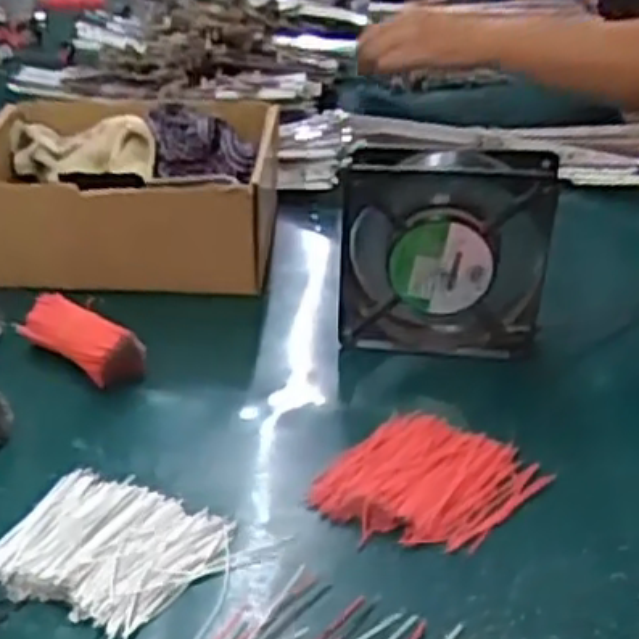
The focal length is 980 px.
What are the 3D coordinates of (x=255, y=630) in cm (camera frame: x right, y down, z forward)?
(-2.8, 13.7, 41.8)

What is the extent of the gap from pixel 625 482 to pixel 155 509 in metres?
0.244

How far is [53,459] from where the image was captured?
52.7cm

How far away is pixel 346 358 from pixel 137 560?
0.761 ft

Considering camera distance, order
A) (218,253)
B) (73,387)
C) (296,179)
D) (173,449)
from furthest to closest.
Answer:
(296,179) → (218,253) → (73,387) → (173,449)

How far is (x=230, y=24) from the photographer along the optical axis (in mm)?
1067

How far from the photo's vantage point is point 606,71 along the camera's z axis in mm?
1090

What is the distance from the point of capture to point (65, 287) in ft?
2.318

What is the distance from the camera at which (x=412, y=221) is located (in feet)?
1.979

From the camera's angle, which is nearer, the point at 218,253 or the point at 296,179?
the point at 218,253

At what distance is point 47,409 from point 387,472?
0.208m

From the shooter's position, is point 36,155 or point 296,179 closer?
point 36,155

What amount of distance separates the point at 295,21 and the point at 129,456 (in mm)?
877

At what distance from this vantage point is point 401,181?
23.35 inches

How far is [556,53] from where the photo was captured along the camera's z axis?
1125 mm

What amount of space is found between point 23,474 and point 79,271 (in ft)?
0.700

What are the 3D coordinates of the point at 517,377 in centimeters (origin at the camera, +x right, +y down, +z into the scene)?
(11.9, 3.7, 62.0)

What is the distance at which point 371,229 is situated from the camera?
60.9 cm

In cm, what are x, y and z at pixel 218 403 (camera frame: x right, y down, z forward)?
(-6.1, 5.0, 58.2)

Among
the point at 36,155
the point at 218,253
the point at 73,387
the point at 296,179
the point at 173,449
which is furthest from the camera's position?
the point at 296,179

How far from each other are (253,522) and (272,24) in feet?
2.849

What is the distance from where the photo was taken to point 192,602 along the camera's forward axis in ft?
1.421
